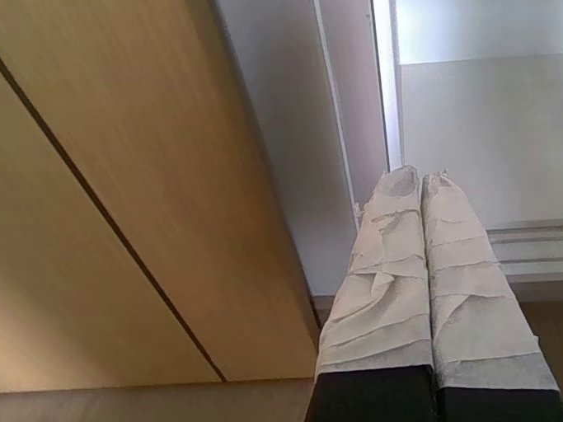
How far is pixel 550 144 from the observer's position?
94.3 cm

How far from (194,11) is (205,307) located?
1.213 feet

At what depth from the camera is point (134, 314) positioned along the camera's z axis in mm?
672

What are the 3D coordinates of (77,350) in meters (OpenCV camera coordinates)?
(-0.262, 0.183, 0.747)

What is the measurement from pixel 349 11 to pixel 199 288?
0.339m

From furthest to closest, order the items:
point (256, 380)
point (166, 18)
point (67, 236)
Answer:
point (256, 380)
point (67, 236)
point (166, 18)

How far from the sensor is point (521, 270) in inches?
31.47

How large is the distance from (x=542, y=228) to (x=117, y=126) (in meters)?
0.688

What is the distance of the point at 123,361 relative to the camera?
0.761 metres

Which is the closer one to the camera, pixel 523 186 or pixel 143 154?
pixel 143 154

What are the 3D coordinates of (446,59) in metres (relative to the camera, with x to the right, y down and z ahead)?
(0.369, -0.339, 1.158)

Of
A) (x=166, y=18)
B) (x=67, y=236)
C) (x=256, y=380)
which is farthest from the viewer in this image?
(x=256, y=380)

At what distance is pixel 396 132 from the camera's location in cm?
73.1

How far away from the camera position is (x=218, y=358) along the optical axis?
74.4 centimetres

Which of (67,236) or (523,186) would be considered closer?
(67,236)

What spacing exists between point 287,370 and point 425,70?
736 mm

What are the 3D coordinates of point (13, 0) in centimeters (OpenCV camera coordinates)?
(-17.4, -13.9, 38.4)

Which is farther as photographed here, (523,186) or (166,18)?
(523,186)

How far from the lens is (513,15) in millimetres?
1052

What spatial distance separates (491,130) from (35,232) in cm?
79.8

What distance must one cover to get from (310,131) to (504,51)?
2.415ft

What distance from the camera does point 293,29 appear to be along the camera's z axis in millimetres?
507

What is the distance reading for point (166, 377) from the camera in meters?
0.795
